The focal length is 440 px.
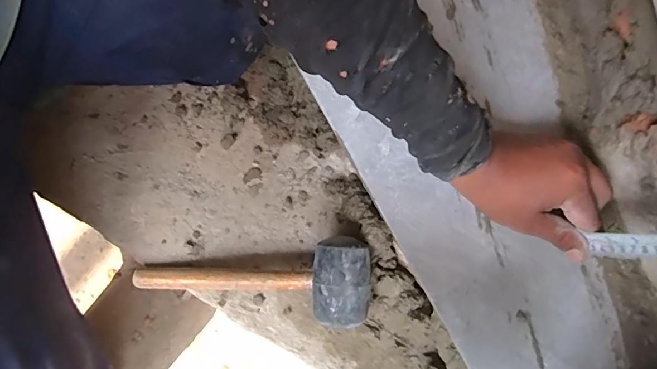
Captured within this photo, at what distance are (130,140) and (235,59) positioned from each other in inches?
7.90

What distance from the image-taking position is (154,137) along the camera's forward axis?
0.630 m

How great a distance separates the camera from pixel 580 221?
0.350 m

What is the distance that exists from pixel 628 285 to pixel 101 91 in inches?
26.74

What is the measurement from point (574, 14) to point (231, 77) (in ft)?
1.288

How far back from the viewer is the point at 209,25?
496mm

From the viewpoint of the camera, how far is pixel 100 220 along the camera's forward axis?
60.4cm

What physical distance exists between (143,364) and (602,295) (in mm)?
669

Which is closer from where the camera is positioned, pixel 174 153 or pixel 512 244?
pixel 512 244

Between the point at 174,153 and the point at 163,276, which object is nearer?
the point at 163,276

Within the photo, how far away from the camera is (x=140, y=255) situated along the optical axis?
1.929 ft

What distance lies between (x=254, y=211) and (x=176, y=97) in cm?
20.3

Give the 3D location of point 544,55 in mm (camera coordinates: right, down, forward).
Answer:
(209, -125, 431)

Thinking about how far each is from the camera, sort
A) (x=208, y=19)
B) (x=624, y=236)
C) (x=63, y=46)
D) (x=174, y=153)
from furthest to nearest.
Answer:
(x=174, y=153), (x=208, y=19), (x=63, y=46), (x=624, y=236)

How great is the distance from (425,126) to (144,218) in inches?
17.22

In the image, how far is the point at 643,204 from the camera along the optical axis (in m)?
0.356

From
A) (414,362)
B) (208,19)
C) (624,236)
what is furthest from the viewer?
(414,362)

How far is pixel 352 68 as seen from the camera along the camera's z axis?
0.944 feet

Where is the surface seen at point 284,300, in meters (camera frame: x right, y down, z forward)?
(-0.057, 0.152, 0.581)

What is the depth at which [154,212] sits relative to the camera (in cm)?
60.3

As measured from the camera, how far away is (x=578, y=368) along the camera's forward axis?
1.246 ft

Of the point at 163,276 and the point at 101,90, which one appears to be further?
the point at 101,90

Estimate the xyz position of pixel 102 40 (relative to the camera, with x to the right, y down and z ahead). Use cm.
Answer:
(-23.1, -14.7, 45.5)
